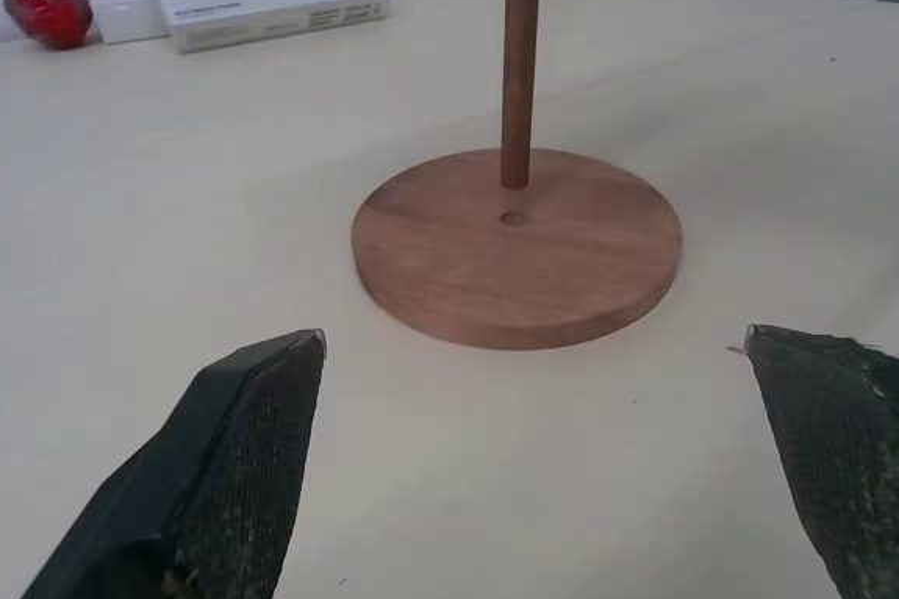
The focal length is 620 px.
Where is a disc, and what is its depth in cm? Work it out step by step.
Position in the image: (557, 263)
Edge pixels: (354, 249), (679, 249)
Apparent size = 679 − 354 = 325 px
Real size ≈ 12.7 cm
Depth = focal length × real size / apparent size = 620 × 12.7 / 325 = 24.2 cm
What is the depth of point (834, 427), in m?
0.077
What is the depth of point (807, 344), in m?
0.086
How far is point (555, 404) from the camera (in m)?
0.191
